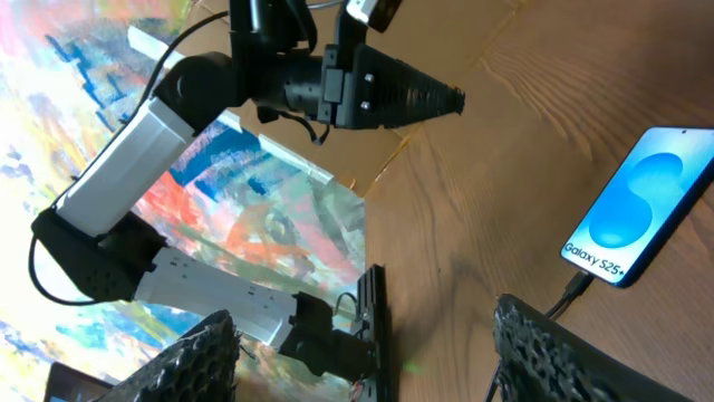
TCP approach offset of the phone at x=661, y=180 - 226 mm
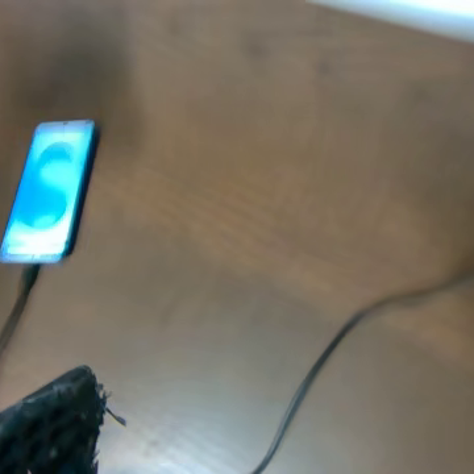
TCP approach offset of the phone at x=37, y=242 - 317 mm
